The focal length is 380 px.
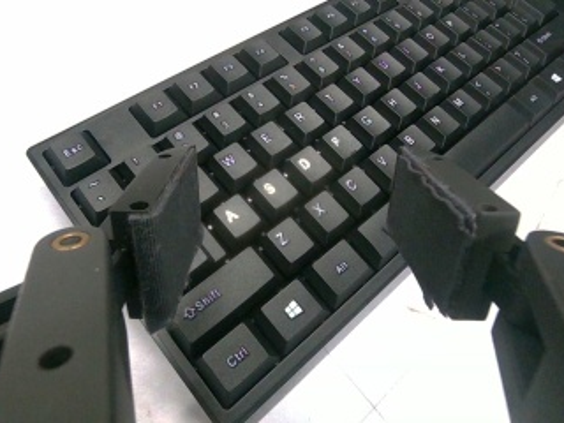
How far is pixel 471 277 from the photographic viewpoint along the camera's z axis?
0.261ft

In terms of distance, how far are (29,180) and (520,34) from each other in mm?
260

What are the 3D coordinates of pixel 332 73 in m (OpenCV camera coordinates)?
(0.023, -0.064, 0.179)

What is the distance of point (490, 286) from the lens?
0.260 ft

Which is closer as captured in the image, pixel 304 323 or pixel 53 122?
pixel 304 323

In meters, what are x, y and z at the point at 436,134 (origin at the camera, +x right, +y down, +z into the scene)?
(0.069, -0.035, 0.174)

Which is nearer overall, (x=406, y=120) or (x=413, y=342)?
(x=413, y=342)

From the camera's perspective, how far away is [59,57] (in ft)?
0.618

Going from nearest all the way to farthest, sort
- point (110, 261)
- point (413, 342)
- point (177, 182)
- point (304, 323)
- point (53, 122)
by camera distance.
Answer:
1. point (110, 261)
2. point (177, 182)
3. point (304, 323)
4. point (413, 342)
5. point (53, 122)

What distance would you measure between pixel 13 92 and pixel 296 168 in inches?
5.50

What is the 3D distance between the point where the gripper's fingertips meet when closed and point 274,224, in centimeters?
4.0

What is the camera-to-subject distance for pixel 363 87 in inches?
6.99

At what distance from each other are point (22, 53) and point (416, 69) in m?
0.198

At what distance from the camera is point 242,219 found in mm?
140

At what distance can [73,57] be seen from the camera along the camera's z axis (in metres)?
0.189

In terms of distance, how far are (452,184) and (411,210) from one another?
1.3cm

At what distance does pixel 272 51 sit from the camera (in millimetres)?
179

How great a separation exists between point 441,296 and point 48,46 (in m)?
0.214

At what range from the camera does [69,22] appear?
0.200 m

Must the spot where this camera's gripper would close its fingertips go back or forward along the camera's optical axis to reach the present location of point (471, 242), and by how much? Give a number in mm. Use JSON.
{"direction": "back", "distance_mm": 31}

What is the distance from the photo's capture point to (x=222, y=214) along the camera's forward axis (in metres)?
0.140

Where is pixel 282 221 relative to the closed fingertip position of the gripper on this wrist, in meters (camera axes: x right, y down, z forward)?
(-0.001, 0.008, 0.035)

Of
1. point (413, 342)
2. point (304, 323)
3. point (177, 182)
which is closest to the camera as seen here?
point (177, 182)

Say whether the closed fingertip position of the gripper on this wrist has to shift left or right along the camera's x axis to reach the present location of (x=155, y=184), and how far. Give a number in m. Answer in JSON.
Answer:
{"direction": "left", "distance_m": 0.030}

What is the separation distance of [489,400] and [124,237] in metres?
0.141

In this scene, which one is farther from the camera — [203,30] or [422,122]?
[203,30]

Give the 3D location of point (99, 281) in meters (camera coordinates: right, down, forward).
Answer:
(-0.031, 0.012, 0.064)
